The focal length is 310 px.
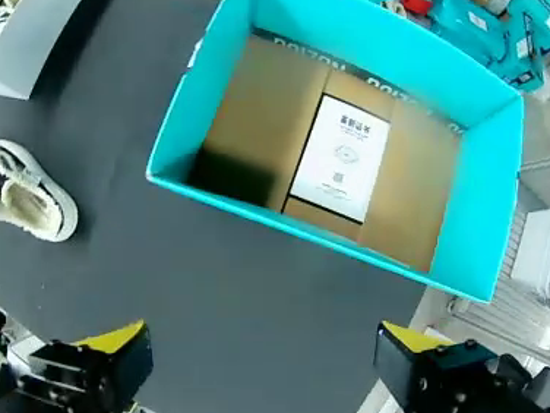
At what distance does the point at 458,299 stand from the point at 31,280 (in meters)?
1.514

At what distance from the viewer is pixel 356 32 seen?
35.0cm

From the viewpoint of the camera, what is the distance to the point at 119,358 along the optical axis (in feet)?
0.245

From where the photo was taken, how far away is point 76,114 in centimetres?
41.3

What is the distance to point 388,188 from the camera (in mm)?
434

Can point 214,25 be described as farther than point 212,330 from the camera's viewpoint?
No

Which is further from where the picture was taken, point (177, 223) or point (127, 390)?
point (177, 223)

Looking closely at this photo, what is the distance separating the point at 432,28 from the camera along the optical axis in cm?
120.3

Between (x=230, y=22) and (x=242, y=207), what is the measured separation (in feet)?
0.760

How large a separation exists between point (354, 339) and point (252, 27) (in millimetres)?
502

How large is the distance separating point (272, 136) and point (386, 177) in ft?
0.585

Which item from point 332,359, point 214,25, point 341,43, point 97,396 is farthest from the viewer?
point 332,359

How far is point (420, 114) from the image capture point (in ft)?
1.454

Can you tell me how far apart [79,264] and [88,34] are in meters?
0.410

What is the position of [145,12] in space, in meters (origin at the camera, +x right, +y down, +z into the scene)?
(-0.225, -0.348, 0.431)

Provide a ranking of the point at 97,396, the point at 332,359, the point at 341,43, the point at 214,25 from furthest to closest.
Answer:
the point at 332,359
the point at 341,43
the point at 214,25
the point at 97,396

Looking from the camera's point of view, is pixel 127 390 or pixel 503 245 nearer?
pixel 127 390

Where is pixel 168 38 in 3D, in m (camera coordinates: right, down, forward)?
(-0.172, -0.279, 0.431)

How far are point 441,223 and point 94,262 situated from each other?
21.33 inches

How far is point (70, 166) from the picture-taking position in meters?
0.408

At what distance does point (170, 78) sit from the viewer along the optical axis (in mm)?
427

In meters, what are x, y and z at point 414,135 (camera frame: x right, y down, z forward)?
(0.221, -0.114, 0.441)

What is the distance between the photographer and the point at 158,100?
424mm
